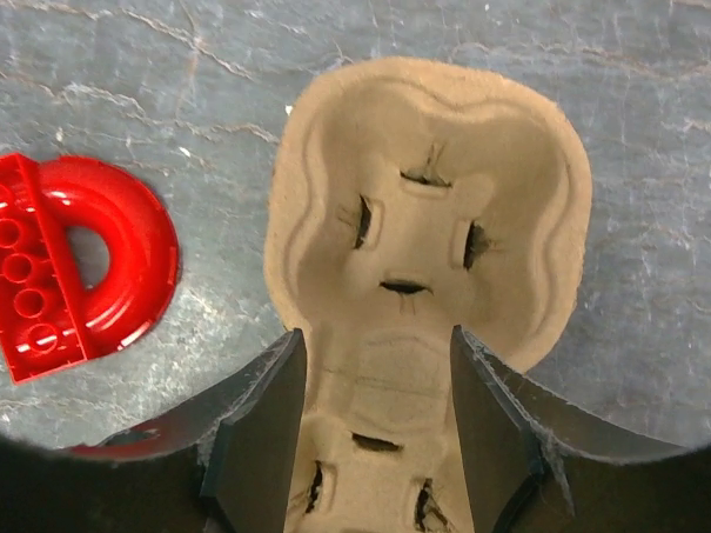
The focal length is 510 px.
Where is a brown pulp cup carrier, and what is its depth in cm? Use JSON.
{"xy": [431, 185], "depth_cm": 20.9}
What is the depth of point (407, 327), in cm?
18.6
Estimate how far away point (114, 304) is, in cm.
22.8
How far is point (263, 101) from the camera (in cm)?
24.6
